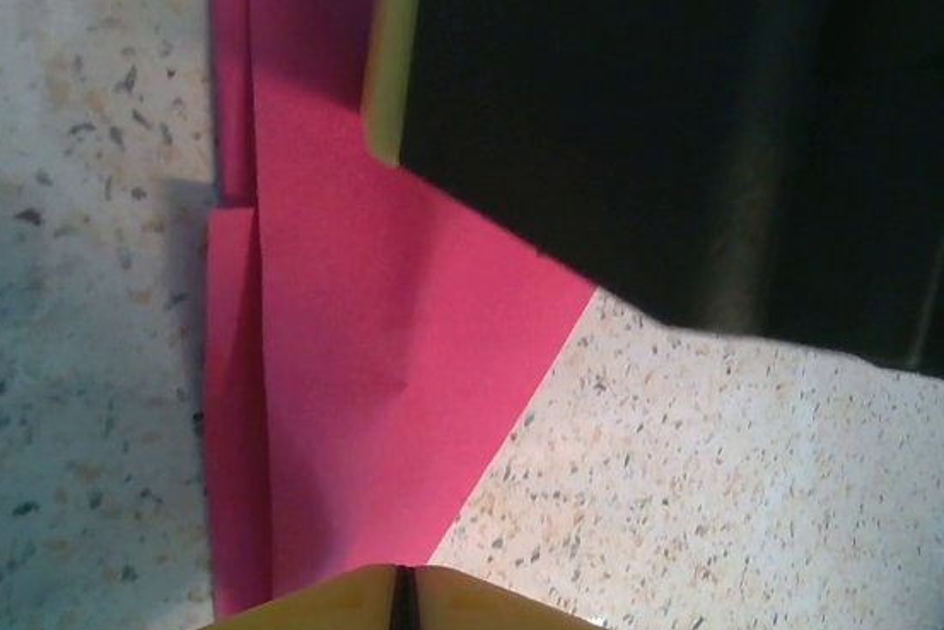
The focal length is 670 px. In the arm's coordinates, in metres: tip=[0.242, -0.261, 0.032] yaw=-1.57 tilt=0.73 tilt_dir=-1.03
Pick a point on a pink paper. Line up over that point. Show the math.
Pink paper: pixel (366, 373)
Going straight down, the gripper lands at: (328, 545)
Error right in the image: about 0.007 m
Error up in the image: about 0.029 m
Image right, in the arm's axes = (cos(yaw), sin(yaw)) = (cos(-1.57), sin(-1.57)) = (0.001, -1.000)
Image up, in the arm's axes = (-sin(yaw), cos(yaw)) = (1.000, 0.001)
Move = error right * image right + error up * image up = 0.007 * (0.001, -1.000) + 0.029 * (1.000, 0.001) = (0.029, -0.007) m
Goal = tip + move = (0.242, -0.261) + (0.029, -0.007) = (0.271, -0.268) m
Length of the move = sqrt(0.029^2 + (-0.007)^2) = 0.030 m
Lined up already (within 0.02 m)? 0.030 >= 0.02, so no
